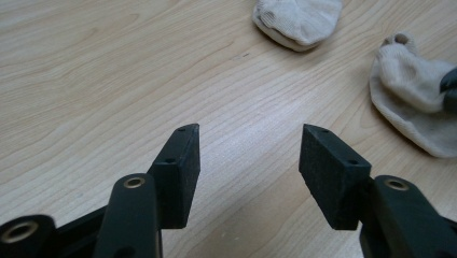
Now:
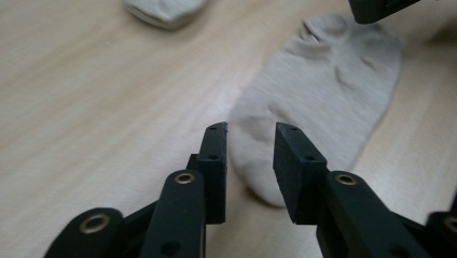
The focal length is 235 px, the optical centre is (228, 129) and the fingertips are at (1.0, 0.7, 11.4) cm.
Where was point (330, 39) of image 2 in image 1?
out of view
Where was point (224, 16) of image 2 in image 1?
[345, 43]
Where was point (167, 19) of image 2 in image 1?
[305, 43]
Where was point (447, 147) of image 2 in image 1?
out of view
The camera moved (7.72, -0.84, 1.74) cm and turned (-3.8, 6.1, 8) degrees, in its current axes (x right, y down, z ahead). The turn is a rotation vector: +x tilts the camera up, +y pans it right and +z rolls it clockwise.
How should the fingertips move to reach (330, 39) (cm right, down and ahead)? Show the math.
Match in image 1: out of view, so can't triangulate
Depth by eye ≈ 17.8 cm
Right of the camera = (x − centre x) × depth / focal length = (330 − 228) × 17.8 / 235 = 7.7 cm
Down from the camera = (y − centre y) × depth / focal length = (39 − 129) × 17.8 / 235 = -6.8 cm
Offset = (right, down, depth) − fingertips = (7.7, -6.8, 17.8) − (1.0, 0.7, 11.4) = (6.7, -7.5, 6.4) cm
Between the fingers? no
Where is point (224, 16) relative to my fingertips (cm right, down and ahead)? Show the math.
Match in image 1: (345, 43)
Lens distortion: small
With the camera's turn undone = (345, 43) rotated by (3.8, -6.1, -8) degrees = (304, 15)
Disparity in x = 304 − 224 = 80 px
Pixels from centre = 304 − 228 = 76 px
Depth = (focal length × move right − pixels from centre × move ahead) / disparity = (235 × 7.72 − 76 × 1.74) / 80 = (1814.2 − 132.24) / 80 = 1681.96 / 80 = 21.0 cm
Right of the camera = (x − centre x) × depth / focal length = (224 − 228) × 21.0 / 235 = -0.4 cm
Down from the camera = (y − centre y) × depth / focal length = (16 − 129) × 21.0 / 235 = -10.1 cm
Offset = (right, down, depth) − fingertips = (-0.4, -10.1, 21.0) − (1.0, 0.7, 11.4) = (-1.4, -10.8, 9.6) cm
Between the fingers? no
